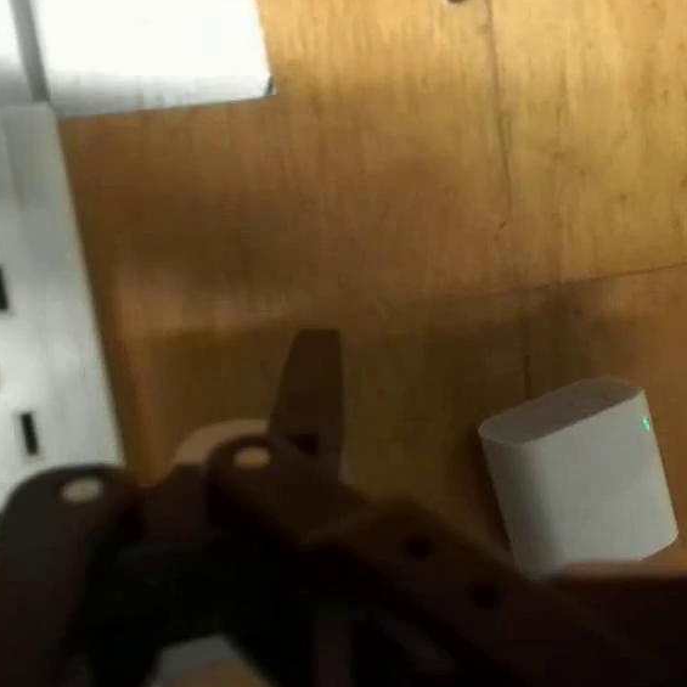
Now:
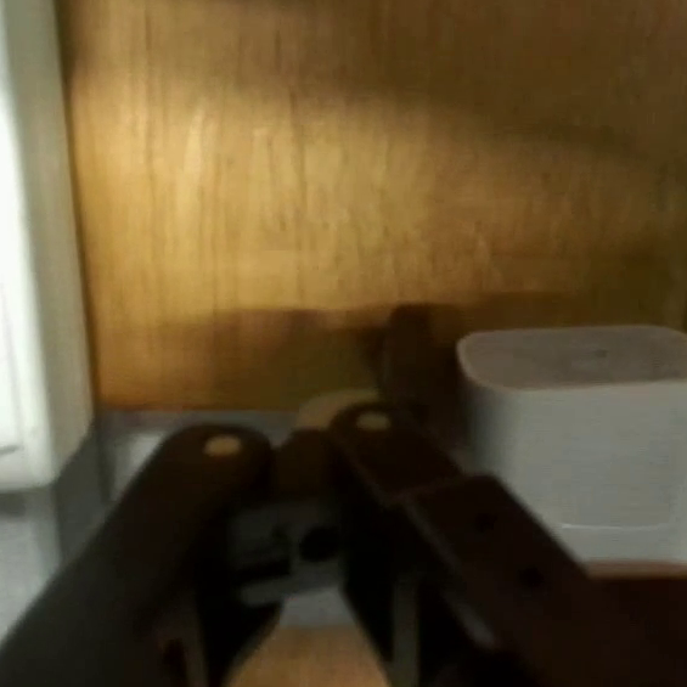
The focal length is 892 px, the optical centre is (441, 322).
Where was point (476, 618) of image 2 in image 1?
on the gripper
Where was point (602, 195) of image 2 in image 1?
[449, 259]
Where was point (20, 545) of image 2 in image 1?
hidden
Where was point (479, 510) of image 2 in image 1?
on the gripper
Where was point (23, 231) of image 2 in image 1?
[95, 338]
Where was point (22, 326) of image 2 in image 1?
[101, 405]
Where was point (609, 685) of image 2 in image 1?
on the gripper
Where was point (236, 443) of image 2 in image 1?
on the gripper
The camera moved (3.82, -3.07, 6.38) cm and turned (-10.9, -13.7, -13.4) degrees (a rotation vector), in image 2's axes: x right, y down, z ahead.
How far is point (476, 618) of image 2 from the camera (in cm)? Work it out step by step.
In image 1: it moves with the camera, so can't triangulate
Depth ≈ 8.0 cm
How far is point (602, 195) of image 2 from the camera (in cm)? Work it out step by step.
In image 1: (449, 259)
Lens distortion: small
With the camera's turn undone = (449, 259) rotated by (10.9, 13.7, 13.4) degrees = (706, 110)
Parallax in x = 706 - 602 = 104 px
Pixels from centre = 706 - 441 = 265 px
Depth = (focal length * move right - pixels from centre * move ahead) / parallax = (892 * 3.82 - 265 * 6.38) / 104 = (3407.44 - 1690.7) / 104 = 1716.74 / 104 = 16.5 cm
